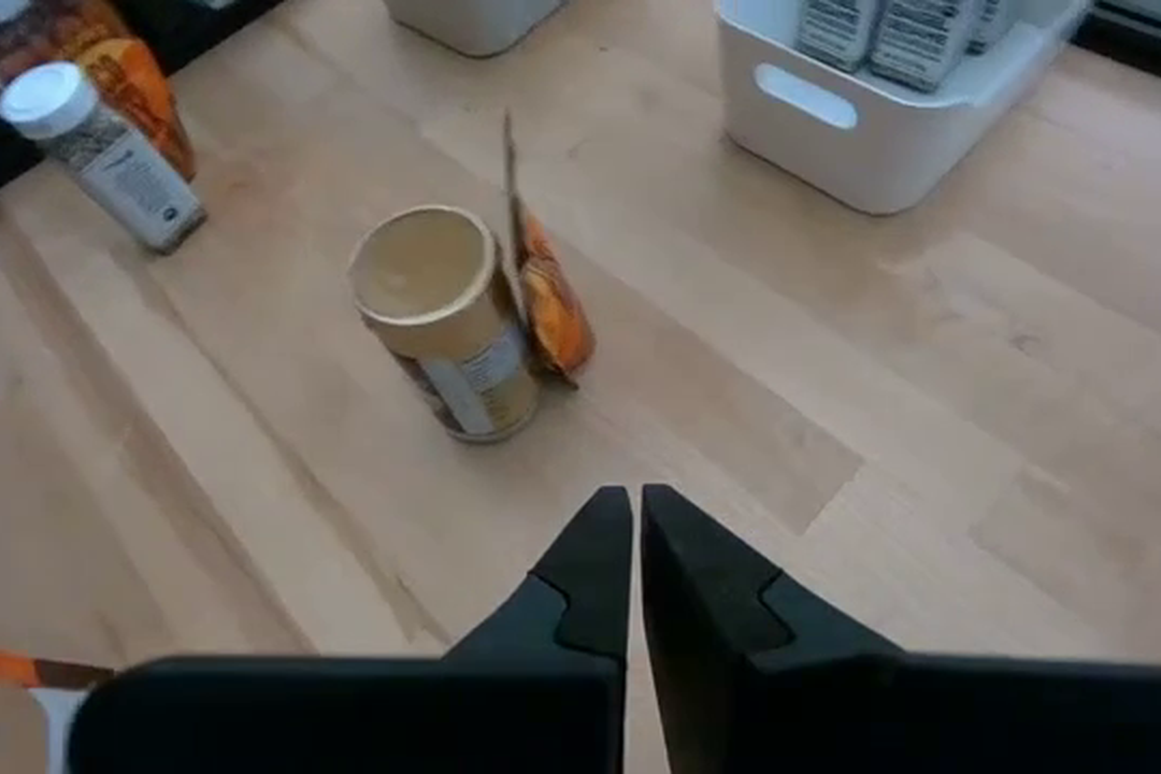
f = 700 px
For a narrow frame that holds only half the photo, right or left, which half should go in so the white-capped jar near (99, 149) is excluded?
1) left
2) right
-> 2)
If the photo were cut along a vertical line running between the white-capped jar near (99, 149) and the brown pouch near (545, 302), which piece would hold the white-capped jar near (99, 149), the left or right one?
1) right
2) left
-> 2)
